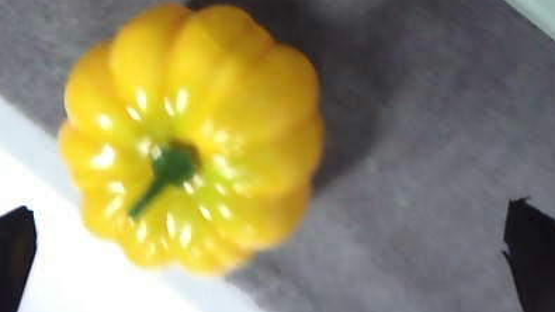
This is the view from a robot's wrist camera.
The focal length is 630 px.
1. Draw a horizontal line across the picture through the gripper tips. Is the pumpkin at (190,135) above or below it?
above
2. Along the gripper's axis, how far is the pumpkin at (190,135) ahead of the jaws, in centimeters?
5.5 cm
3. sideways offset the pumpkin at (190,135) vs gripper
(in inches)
left by 0.9 in
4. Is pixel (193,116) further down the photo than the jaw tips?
no
